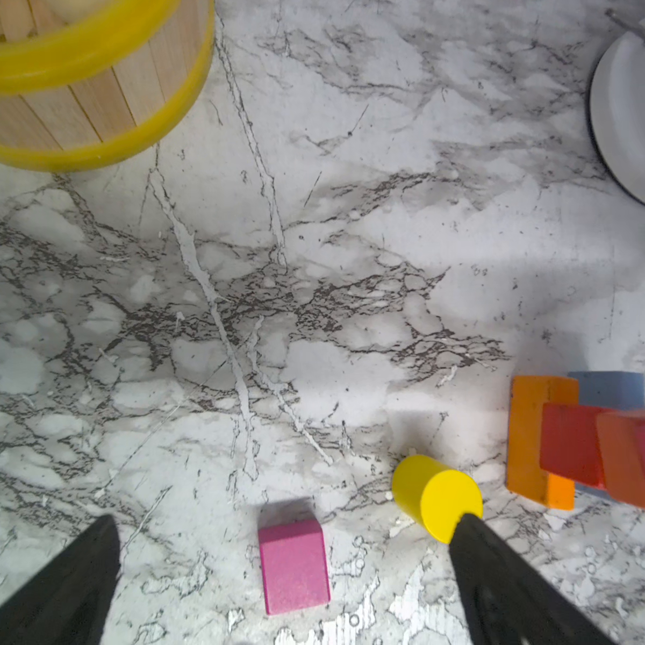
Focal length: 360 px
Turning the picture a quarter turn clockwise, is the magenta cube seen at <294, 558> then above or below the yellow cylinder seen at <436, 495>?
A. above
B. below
A
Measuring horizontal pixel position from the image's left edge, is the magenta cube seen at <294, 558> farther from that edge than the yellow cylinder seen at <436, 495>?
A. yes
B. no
B
